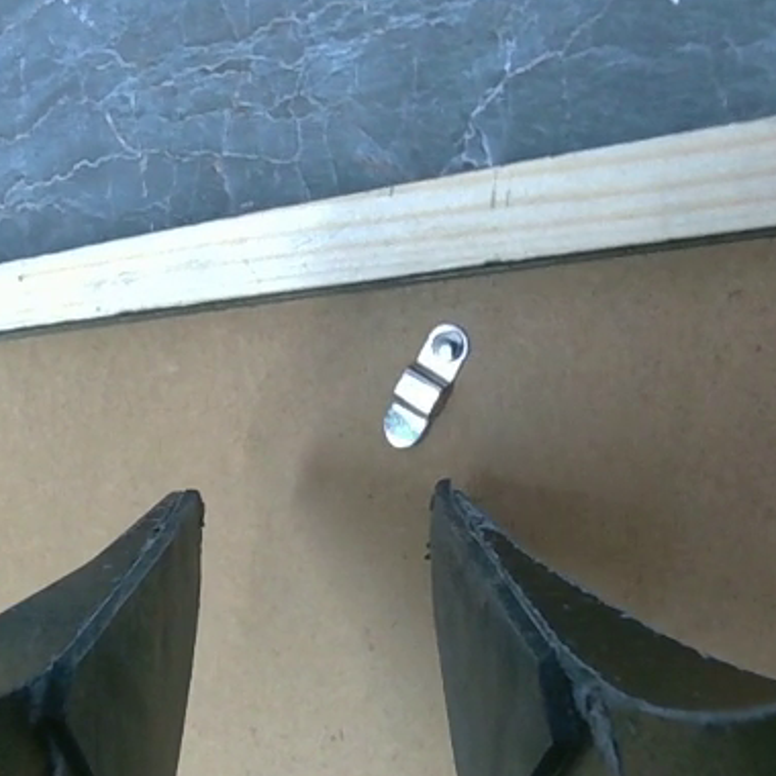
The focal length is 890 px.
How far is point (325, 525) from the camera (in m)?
0.17
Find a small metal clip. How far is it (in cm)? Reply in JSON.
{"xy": [427, 376], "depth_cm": 15.9}
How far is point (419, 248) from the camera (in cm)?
15.5
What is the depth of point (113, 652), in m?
0.09
